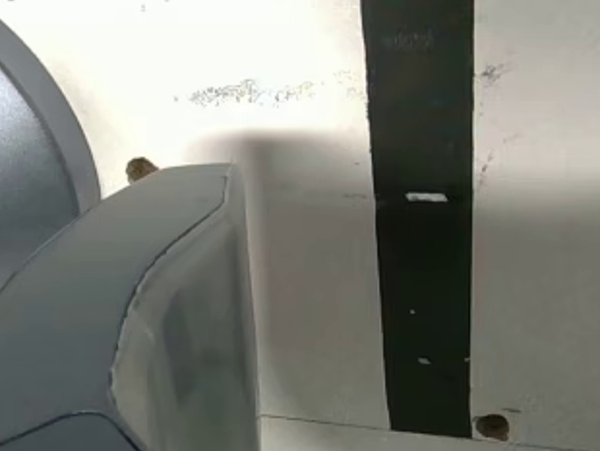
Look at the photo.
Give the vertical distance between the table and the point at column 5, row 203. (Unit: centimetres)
1.8
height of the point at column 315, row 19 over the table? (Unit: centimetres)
0.0
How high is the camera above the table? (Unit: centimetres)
14.0
